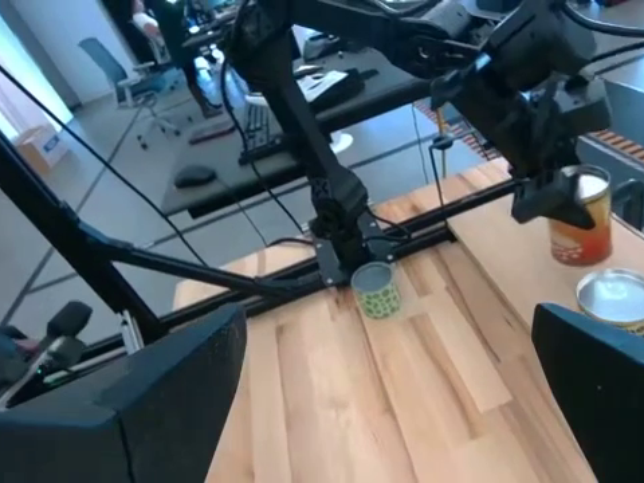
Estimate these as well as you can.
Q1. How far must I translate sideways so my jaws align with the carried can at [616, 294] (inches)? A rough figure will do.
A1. right 9

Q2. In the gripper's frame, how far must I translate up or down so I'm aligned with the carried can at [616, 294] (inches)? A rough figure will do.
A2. down 5

